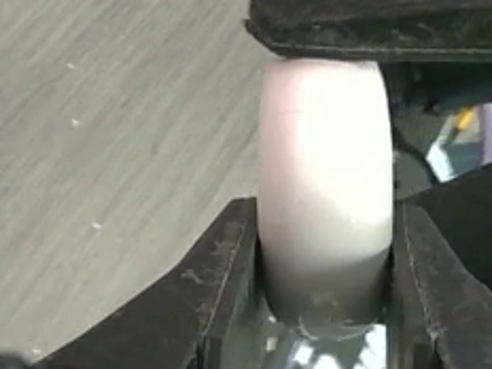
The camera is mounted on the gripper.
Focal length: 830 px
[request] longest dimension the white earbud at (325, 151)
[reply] Maybe 4.0 centimeters.
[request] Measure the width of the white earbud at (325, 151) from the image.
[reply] Maybe 1.9 centimeters.
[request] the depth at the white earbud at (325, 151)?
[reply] That's 11.6 centimeters.
